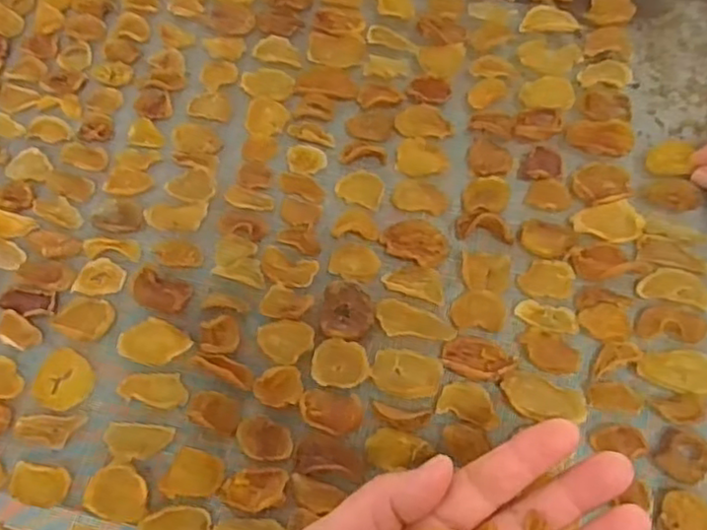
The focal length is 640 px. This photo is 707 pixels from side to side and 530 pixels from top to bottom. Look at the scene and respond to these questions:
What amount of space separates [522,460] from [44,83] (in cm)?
39.0

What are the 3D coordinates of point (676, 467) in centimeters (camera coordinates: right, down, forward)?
(15.1, 9.5, 30.1)

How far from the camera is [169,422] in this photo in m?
0.329

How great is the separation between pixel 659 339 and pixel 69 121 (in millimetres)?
380

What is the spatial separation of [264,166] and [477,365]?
0.177m

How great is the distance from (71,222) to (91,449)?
139mm

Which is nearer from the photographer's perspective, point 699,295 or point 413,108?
point 699,295

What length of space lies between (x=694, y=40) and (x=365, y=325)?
0.992ft

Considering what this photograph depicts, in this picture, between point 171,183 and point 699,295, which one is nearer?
point 699,295

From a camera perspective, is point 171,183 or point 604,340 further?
point 171,183

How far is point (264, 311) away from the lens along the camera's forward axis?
350 millimetres

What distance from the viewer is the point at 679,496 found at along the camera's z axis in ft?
0.977

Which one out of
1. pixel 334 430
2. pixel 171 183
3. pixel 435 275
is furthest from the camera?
pixel 171 183

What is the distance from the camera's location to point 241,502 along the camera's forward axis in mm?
307

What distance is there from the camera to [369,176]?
1.284 ft

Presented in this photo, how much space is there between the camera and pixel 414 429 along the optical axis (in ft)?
1.036

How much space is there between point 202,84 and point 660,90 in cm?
29.9

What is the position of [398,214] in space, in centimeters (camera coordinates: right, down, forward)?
(2.7, -3.0, 38.0)

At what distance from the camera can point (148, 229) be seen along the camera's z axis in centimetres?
38.3

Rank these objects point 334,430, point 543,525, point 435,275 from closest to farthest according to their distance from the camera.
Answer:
1. point 543,525
2. point 334,430
3. point 435,275

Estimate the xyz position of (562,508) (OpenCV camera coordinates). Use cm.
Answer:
(7.7, 9.0, 23.6)

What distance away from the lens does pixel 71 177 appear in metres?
0.403

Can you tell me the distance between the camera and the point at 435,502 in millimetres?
244
